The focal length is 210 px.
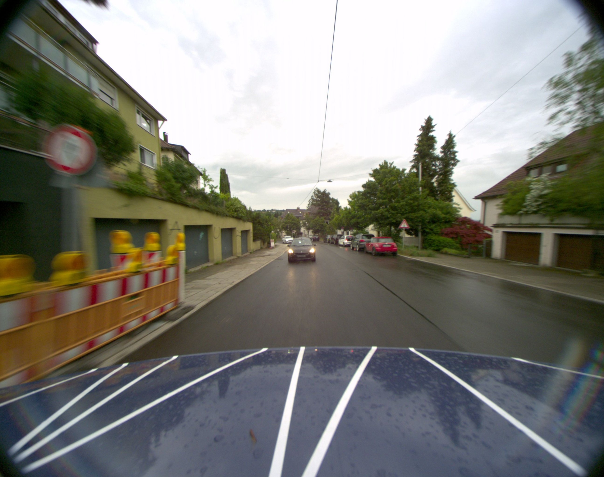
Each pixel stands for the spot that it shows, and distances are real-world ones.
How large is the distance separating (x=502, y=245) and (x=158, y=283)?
19203 mm

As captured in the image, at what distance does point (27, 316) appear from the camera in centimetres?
206

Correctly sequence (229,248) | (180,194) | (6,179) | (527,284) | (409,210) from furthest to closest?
1. (409,210)
2. (229,248)
3. (180,194)
4. (527,284)
5. (6,179)

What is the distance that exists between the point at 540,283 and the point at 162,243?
43.9 feet

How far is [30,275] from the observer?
3.78 m

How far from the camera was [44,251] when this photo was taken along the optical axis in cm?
403

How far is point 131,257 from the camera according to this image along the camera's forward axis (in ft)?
22.2

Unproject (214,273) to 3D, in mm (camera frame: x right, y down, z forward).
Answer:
(-4031, 1489, 9692)

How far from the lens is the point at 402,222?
19013mm

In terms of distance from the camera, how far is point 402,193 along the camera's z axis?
18.4 meters

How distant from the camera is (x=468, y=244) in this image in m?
18.2

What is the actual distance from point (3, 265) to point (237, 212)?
12218 mm

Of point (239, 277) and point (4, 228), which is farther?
point (239, 277)

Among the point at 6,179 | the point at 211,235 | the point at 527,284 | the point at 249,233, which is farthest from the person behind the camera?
the point at 249,233

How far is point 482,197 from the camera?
22.8 m

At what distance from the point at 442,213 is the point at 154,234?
70.8 ft

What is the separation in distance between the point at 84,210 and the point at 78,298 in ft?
12.7

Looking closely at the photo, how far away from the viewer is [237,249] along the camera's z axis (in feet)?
51.9

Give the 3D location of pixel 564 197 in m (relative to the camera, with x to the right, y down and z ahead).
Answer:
(10.84, -1.82, 8.81)

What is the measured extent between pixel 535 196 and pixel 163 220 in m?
18.1

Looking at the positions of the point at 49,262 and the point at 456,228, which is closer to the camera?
the point at 49,262

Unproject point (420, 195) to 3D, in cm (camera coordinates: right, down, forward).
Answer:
(986, -384, 1779)

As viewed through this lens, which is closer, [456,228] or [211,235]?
[211,235]
